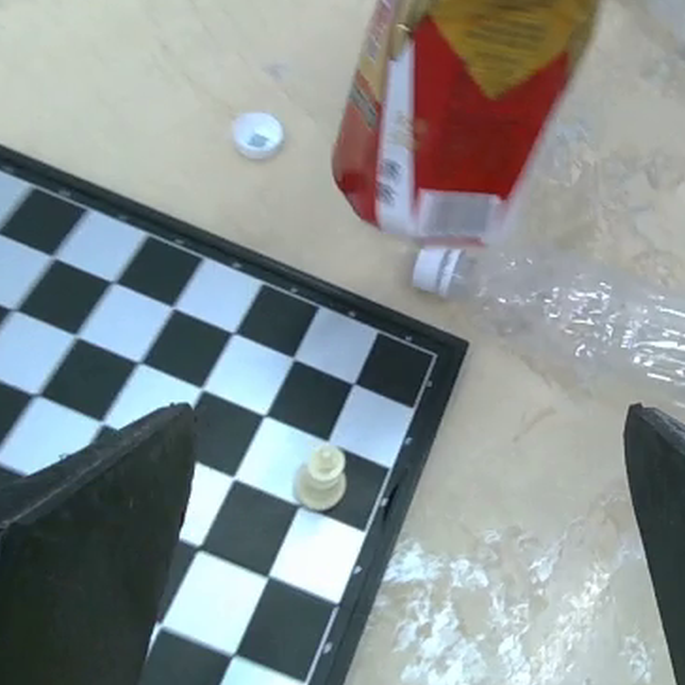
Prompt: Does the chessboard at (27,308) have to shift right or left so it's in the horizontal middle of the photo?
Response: Right.

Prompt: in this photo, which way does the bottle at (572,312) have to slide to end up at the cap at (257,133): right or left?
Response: Left.

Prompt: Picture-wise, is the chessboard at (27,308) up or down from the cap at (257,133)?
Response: Down.

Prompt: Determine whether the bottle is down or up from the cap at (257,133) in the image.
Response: Down.

